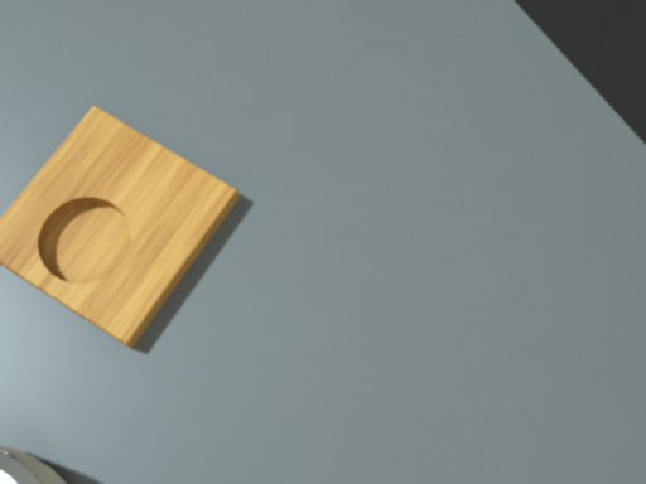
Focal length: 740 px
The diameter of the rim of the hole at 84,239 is 3.4 centimetres.
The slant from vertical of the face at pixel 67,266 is 90°.
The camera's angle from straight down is 19°.
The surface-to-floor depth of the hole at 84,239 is 0.7 centimetres.
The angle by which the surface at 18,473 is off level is 45°.
